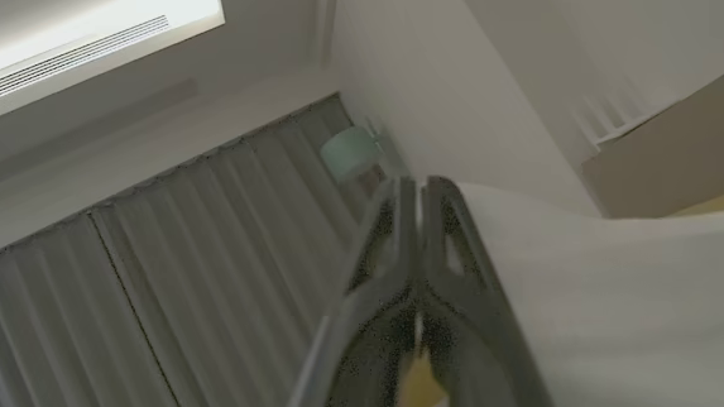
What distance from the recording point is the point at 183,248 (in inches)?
138.64

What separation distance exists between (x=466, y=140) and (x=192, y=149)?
1.824m

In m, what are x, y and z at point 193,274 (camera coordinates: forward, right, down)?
(3.494, -0.903, 0.381)

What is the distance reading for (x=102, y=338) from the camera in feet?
11.022

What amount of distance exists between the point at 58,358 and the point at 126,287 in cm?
45.8

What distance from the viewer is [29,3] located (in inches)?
97.87

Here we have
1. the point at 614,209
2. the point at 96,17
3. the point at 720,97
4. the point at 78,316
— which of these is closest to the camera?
the point at 720,97

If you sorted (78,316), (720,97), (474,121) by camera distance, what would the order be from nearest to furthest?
(720,97) → (474,121) → (78,316)

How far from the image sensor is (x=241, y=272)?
3.527 meters

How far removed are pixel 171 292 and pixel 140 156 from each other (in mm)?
775

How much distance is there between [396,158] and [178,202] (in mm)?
1251

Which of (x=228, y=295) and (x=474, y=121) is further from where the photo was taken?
(x=228, y=295)

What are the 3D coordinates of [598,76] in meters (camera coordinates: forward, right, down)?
(1.890, 0.753, -0.404)

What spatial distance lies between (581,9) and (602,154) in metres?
0.517

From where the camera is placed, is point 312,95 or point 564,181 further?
point 312,95

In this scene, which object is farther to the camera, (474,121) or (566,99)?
(474,121)

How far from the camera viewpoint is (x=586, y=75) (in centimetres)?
188.0

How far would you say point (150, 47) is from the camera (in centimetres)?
287.0

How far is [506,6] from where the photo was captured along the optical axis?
1.914 metres

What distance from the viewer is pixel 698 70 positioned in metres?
1.550

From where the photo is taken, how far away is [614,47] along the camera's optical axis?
5.918 ft

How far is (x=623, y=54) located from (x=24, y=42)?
7.855 feet

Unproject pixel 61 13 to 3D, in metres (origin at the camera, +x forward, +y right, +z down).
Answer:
(2.616, -1.248, -0.794)
